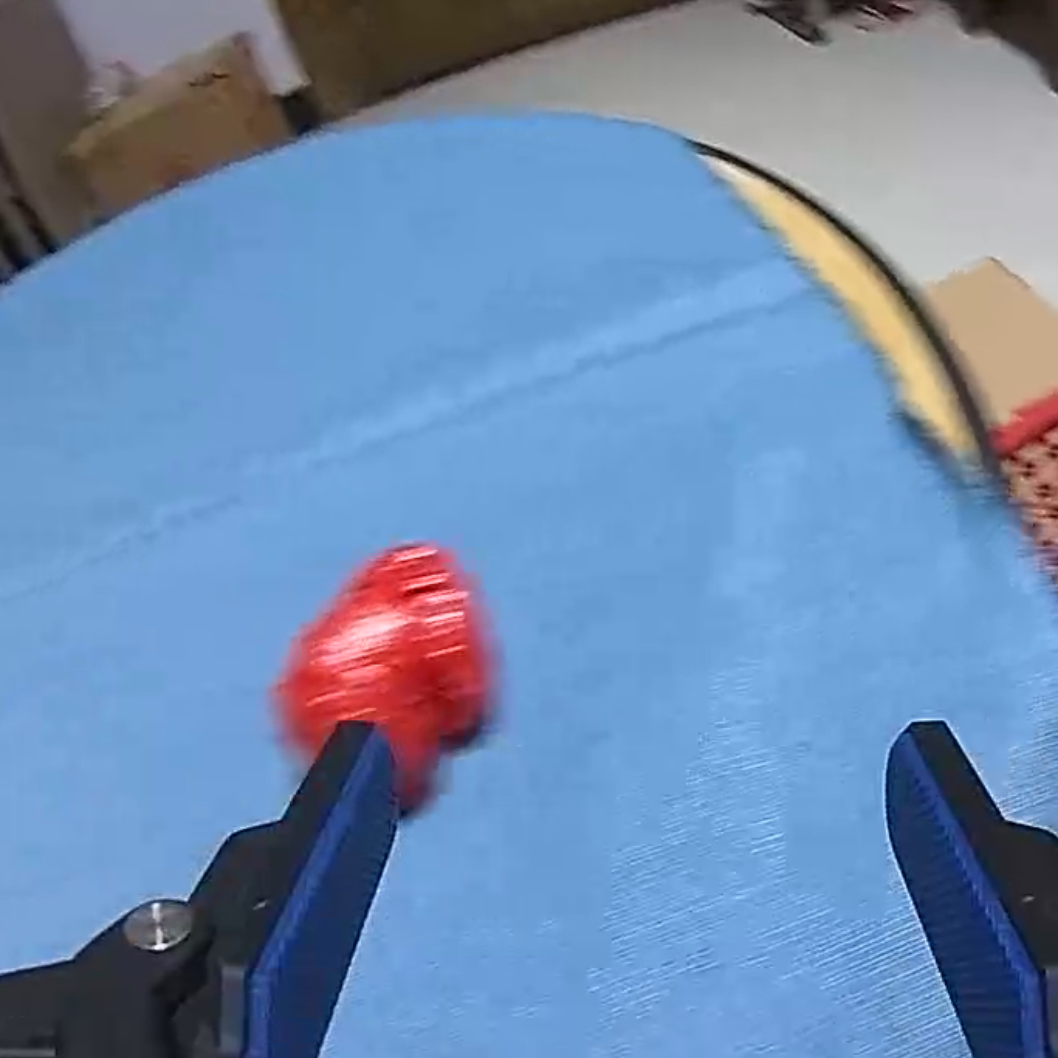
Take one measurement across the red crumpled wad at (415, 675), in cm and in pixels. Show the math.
Physical size ≈ 6.1 cm
Edges: (307, 623), (491, 712)
Apparent size = √((491 - 307)² + (712 - 623)²) = 204 px
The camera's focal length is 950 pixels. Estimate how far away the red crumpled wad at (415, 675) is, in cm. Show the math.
Distance = focal length · physical size / apparent size = 950 · 6.1 / 204 = 28.4 cm
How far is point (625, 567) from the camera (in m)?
0.32
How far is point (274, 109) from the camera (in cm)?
225.9
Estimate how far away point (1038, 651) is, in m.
0.26
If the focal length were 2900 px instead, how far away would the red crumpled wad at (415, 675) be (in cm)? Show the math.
Distance = focal length · physical size / apparent size = 2900 · 6.1 / 204 = 86.7 cm
